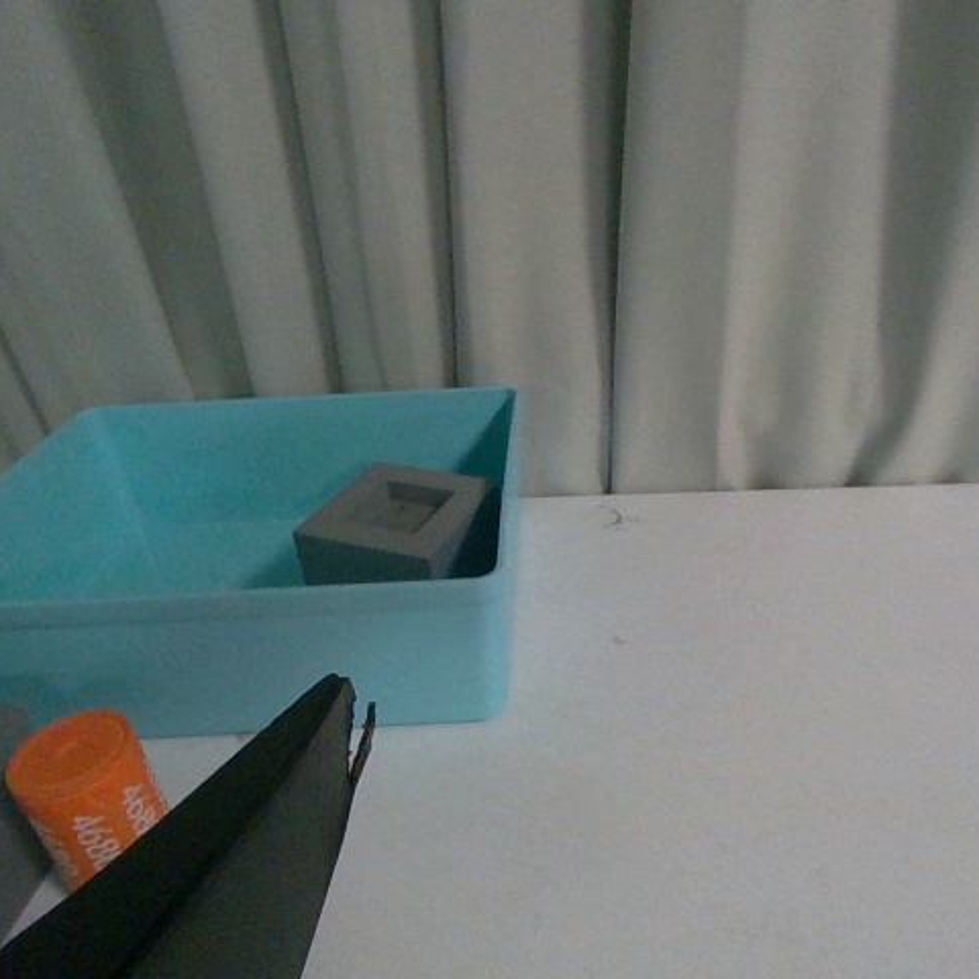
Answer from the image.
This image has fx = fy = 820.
Q: Fingertips to the cylinder, what's the distance in cm? Answer in a sentence.
A: It's 30.9 cm.
